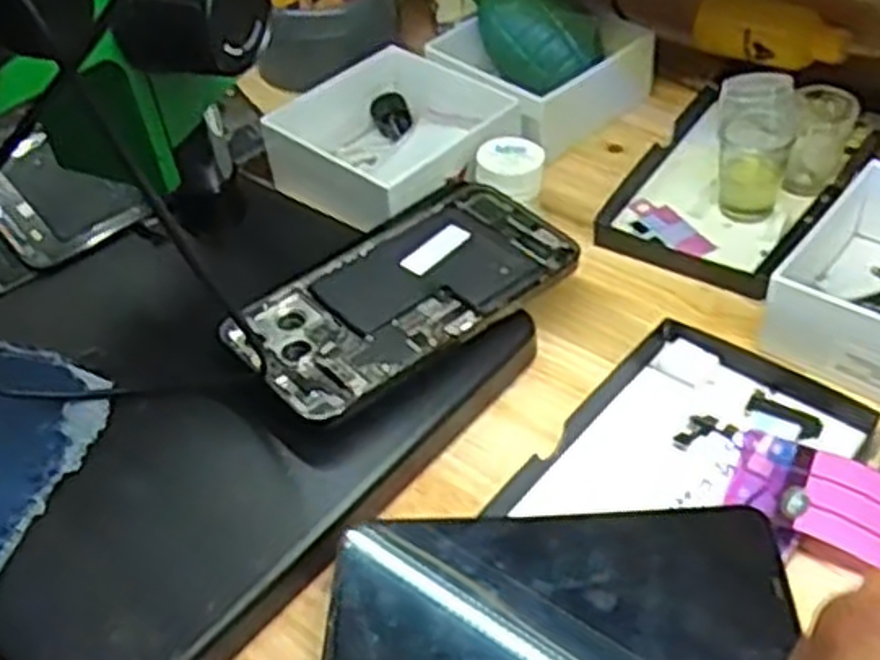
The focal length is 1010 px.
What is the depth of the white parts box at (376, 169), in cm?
56.6
